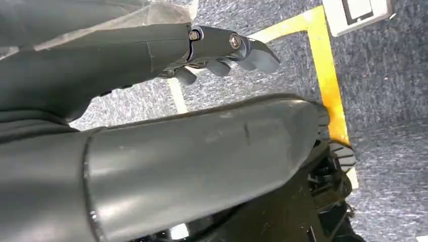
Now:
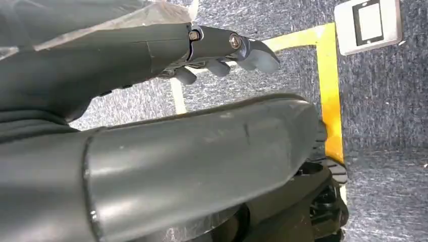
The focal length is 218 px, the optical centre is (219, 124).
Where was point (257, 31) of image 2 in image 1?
[247, 24]
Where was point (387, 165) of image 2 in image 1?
[394, 142]
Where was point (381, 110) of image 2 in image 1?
[380, 86]
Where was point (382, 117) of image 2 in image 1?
[383, 93]
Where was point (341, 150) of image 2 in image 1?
[345, 132]
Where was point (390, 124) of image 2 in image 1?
[392, 99]
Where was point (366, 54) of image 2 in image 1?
[358, 32]
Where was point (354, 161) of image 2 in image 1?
[360, 141]
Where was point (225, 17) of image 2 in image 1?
[215, 15]
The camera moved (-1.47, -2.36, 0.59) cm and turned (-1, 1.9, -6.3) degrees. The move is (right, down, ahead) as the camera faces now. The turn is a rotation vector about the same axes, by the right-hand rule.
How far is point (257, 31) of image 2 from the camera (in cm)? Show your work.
Match in image 1: (247, 24)
Lens distortion: small
With the camera's turn undone = (247, 24) rotated by (1, -1.9, 6.3) degrees = (251, 23)
Disparity in y = 23 - 31 = -8 px, too small to triangulate
Estimated depth ≈ 62.1 cm
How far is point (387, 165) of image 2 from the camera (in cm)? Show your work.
Match in image 1: (394, 142)
Lens distortion: small
With the camera's turn undone = (394, 142) rotated by (1, -1.9, 6.3) degrees = (379, 156)
Disparity in y = 156 - 165 = -9 px, too small to triangulate
Estimated depth ≈ 56.5 cm
